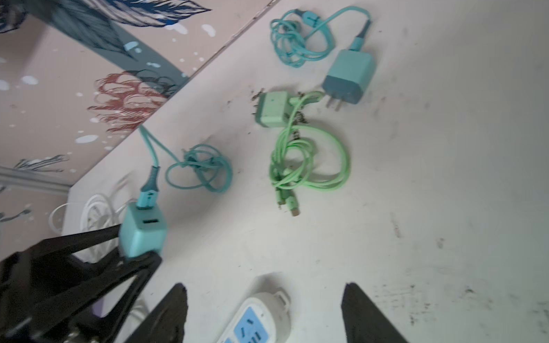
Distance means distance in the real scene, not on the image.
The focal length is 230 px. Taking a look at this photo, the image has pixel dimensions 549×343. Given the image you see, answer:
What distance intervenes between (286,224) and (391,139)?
143 mm

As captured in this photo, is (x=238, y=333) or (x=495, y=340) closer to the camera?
(x=495, y=340)

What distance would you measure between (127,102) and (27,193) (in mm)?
497

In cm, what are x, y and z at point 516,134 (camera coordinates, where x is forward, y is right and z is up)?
(18.8, 18.9, 2.8)

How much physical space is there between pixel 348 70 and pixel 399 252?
0.176 meters

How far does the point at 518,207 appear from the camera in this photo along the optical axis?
179 millimetres

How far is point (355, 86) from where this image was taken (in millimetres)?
245

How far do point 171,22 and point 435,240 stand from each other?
1.668 ft

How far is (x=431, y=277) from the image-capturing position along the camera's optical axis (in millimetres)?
198

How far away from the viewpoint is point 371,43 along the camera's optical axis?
27.3 cm

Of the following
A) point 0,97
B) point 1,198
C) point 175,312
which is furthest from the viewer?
point 1,198

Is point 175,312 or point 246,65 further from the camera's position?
point 246,65

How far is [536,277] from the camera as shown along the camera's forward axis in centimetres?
16.8

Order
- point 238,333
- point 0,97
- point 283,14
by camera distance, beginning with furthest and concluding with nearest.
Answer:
point 0,97, point 283,14, point 238,333

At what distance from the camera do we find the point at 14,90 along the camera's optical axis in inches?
18.64

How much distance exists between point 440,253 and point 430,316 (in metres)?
0.046

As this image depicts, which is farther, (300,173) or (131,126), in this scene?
(131,126)

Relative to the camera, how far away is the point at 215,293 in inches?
12.49

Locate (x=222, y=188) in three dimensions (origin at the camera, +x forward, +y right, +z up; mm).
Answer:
(352, -79, -24)

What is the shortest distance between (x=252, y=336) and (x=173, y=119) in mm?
403

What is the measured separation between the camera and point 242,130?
360 millimetres

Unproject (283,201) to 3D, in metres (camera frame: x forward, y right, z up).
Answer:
(0.283, 0.010, -0.033)

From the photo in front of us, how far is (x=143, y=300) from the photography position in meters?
0.399
